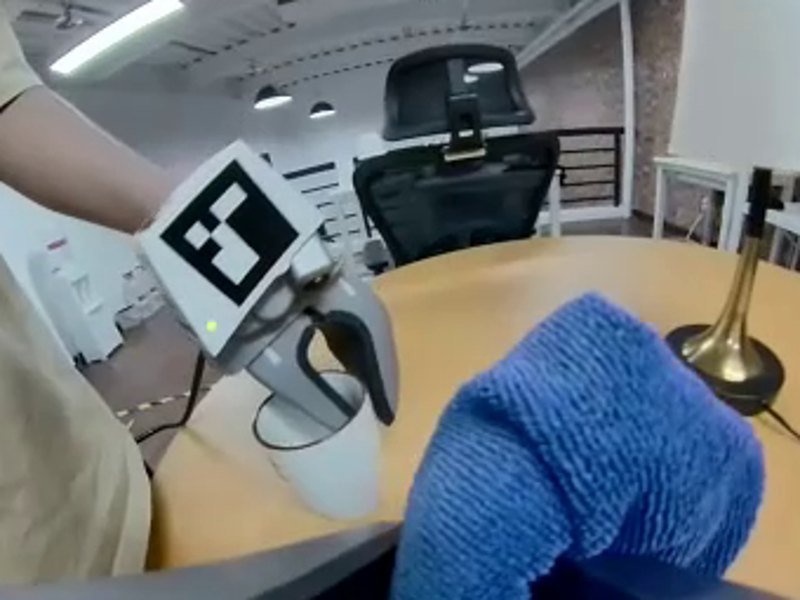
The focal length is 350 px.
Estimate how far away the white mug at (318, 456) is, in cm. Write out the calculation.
Actual span ≈ 7.1 cm
Edge pixels: (280, 472), (378, 431)
Span in the image = √((378 − 280)² + (472 − 431)²) = 106 px
Depth = focal length × actual span / span in the image = 350 × 7.1 / 106 = 23.4 cm
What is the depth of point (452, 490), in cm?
7.3
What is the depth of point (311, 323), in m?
0.215
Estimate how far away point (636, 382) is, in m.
0.070
